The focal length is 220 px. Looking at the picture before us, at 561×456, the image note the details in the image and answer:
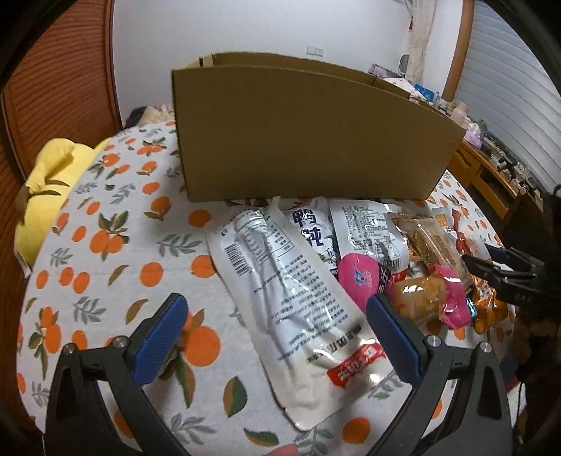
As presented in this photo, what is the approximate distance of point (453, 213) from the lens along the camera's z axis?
8.15 inches

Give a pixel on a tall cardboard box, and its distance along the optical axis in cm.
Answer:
(309, 133), 15.5 cm

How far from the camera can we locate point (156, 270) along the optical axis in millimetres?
142

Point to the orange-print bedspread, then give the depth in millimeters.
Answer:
(105,246), 146 millimeters

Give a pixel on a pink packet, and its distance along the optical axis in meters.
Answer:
(361,274), 0.133 meters

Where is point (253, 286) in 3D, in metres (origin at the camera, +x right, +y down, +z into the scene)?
(-0.017, 0.036, 0.141)

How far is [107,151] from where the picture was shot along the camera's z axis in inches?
9.68

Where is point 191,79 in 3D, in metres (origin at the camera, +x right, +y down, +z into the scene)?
(-0.057, -0.099, 0.105)

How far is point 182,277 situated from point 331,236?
0.12 meters

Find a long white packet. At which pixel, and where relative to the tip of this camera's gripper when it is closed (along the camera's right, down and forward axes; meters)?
(281, 281), offset (0.001, -0.004, 0.004)

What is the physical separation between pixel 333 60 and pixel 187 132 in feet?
7.26

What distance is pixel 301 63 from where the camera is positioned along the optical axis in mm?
279

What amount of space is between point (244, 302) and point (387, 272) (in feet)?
0.34

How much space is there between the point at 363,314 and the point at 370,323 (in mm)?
17

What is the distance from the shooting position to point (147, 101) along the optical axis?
4.815 ft

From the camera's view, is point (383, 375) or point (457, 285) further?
point (457, 285)

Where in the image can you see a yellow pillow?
[53, 196]

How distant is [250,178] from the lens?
18.3 centimetres

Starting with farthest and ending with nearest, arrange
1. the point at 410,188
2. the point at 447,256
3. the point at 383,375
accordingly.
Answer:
the point at 410,188, the point at 447,256, the point at 383,375

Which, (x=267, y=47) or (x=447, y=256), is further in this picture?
(x=267, y=47)

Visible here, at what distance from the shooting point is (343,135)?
0.525ft

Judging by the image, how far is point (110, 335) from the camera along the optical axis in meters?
0.10
